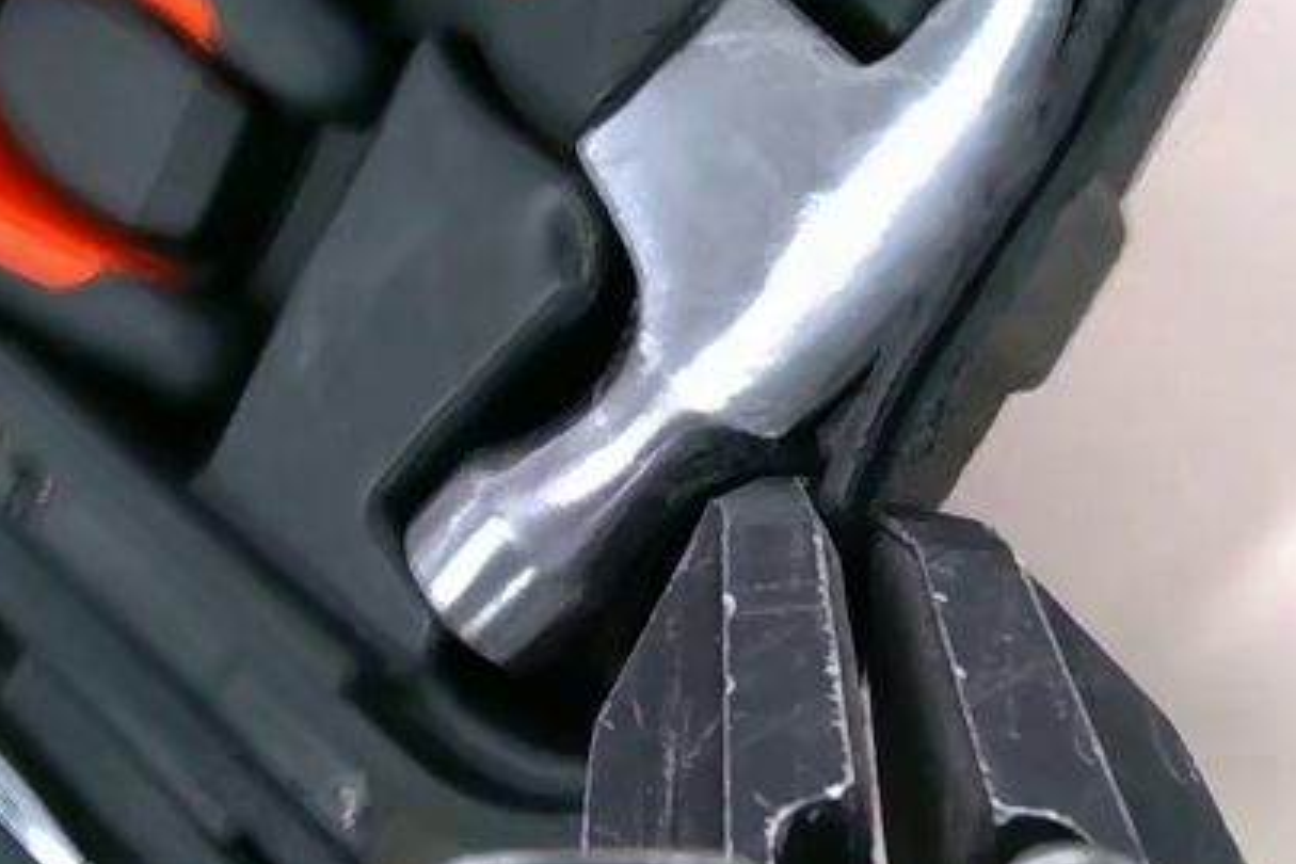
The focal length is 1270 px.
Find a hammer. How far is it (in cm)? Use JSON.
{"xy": [798, 216], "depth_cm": 10.7}
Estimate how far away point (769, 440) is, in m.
0.11
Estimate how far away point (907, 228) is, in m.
0.10
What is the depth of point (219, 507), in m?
0.15
